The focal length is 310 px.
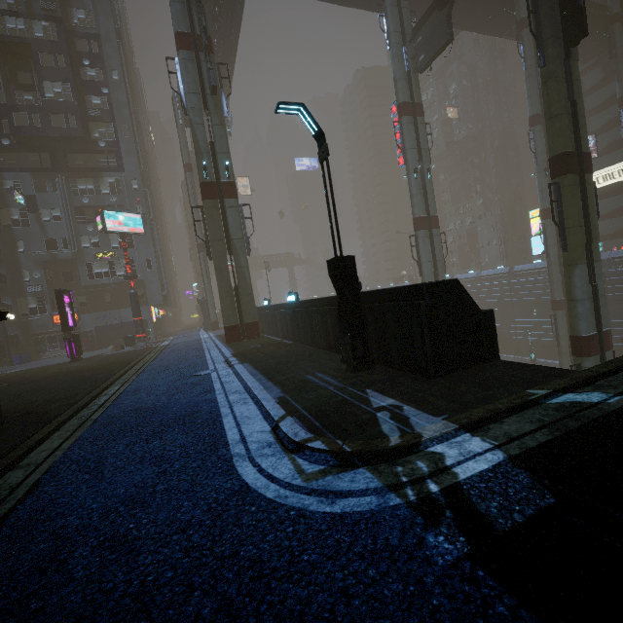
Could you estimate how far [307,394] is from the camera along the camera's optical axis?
22.2 feet

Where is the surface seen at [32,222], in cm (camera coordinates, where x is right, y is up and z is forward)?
(-2848, 910, 3181)

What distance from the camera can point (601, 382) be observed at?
5105 millimetres

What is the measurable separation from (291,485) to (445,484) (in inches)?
64.7

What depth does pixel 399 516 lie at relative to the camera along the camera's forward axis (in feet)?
9.23

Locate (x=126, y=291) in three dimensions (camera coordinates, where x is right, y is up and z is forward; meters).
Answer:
(-22.18, 2.39, 37.25)

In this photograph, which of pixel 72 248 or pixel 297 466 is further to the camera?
pixel 72 248

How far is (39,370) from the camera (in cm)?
2102

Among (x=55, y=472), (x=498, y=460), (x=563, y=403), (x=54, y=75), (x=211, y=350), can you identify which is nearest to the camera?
(x=498, y=460)

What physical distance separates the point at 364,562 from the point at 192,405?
5889 mm

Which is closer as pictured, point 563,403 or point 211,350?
point 563,403

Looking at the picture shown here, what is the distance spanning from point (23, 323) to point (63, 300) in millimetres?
14195

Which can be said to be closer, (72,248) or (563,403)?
(563,403)

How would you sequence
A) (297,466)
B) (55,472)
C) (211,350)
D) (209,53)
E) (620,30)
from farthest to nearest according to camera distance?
(620,30) > (209,53) > (211,350) > (55,472) > (297,466)

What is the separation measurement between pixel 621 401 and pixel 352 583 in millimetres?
4523

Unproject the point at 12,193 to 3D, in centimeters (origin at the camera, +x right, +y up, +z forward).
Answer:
(-3015, 1191, 3138)

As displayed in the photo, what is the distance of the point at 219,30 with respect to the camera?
29.5 meters

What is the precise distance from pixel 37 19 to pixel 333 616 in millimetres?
50542

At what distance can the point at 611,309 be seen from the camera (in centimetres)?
3722

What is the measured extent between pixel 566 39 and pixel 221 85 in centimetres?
1855

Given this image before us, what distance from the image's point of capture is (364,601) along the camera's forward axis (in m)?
2.10

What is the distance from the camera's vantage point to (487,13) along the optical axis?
109 feet

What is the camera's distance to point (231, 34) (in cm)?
3098
